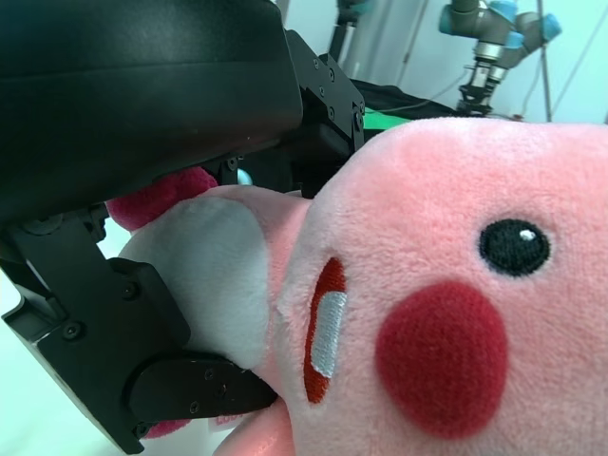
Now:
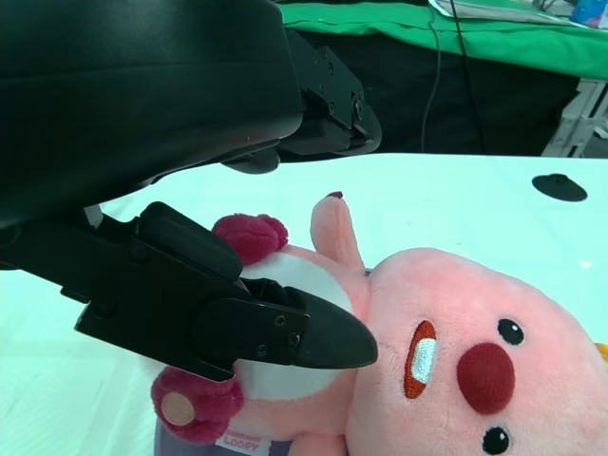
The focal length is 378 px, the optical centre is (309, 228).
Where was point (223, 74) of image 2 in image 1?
on the gripper
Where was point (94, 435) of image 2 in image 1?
out of view
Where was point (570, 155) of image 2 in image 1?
out of view
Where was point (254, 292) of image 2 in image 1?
on the gripper
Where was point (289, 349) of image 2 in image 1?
on the gripper
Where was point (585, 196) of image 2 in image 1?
out of view
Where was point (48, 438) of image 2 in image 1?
out of view
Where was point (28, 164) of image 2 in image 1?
on the gripper
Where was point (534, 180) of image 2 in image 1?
out of view
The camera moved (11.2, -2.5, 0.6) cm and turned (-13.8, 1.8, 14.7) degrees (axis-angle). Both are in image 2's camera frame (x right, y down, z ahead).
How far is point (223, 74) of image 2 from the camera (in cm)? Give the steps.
Match in image 1: it moves with the camera, so can't triangulate
Estimated depth: about 6.8 cm
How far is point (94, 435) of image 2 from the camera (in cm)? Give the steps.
Match in image 1: out of view, so can't triangulate
Estimated depth: about 20.2 cm
